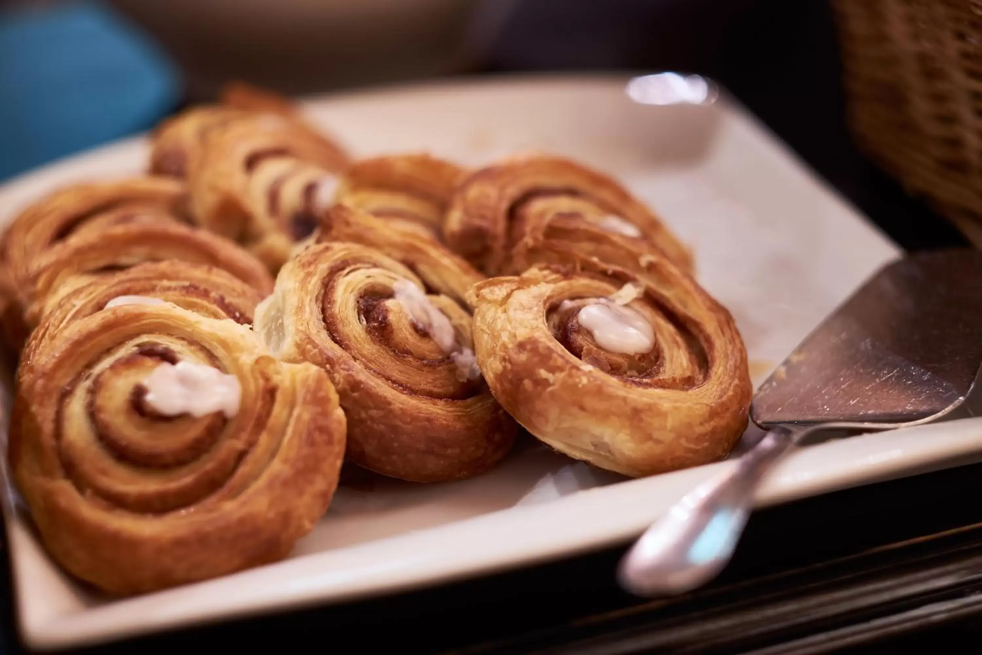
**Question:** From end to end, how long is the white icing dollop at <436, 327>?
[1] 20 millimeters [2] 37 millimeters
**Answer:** 2

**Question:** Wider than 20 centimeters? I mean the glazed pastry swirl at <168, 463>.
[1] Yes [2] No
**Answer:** 2

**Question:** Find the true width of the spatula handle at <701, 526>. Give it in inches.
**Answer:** 0.7 inches

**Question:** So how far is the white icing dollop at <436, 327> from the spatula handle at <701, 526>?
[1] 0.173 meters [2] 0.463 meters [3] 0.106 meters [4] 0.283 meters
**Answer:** 3

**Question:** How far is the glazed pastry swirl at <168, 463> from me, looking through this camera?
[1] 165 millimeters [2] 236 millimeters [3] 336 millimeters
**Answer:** 3

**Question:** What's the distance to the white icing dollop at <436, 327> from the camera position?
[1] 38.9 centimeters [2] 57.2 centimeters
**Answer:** 1

